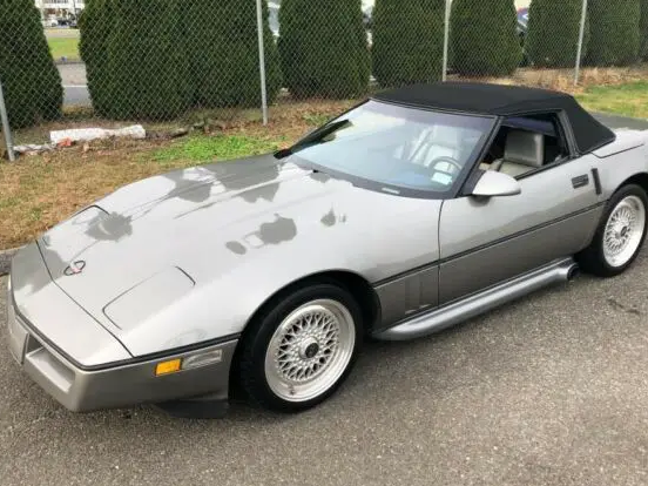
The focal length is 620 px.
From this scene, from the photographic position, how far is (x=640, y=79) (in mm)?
12962

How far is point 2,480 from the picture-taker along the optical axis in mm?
2489

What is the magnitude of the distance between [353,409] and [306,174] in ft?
4.47

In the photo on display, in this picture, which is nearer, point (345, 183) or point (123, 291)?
point (123, 291)

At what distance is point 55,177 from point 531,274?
4732 mm

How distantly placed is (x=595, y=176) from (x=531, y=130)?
526 millimetres

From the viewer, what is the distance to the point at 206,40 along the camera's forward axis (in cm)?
841

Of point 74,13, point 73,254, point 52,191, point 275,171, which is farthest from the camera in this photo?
point 74,13

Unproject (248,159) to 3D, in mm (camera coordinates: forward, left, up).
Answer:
(4162, 506, 562)

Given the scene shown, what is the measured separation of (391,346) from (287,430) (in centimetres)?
90

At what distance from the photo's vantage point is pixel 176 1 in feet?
26.7

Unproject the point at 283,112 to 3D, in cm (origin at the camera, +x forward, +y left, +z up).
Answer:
(912, 59, 192)

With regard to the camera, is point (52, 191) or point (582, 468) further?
point (52, 191)

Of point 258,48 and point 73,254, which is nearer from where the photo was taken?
point 73,254

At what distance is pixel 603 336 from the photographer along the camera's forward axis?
3.54 m

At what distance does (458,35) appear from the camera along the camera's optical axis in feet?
37.3

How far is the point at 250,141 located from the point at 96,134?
184 centimetres

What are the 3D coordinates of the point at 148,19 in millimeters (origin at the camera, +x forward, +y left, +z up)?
(7851, 2222, 2832)

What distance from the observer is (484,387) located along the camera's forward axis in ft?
10.1

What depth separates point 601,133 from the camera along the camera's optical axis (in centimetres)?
409

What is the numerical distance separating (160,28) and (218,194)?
5.38 m

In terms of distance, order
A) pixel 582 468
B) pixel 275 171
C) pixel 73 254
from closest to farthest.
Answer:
pixel 582 468, pixel 73 254, pixel 275 171

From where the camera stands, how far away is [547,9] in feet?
40.2
